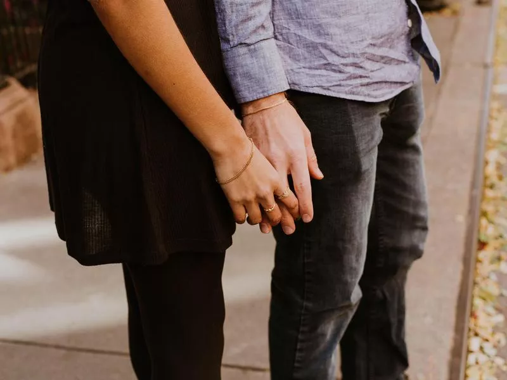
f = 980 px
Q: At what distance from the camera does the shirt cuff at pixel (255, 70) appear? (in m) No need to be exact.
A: 1.48
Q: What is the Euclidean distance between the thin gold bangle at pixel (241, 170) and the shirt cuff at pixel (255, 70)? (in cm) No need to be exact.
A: 16
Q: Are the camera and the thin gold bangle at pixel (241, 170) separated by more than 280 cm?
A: No.
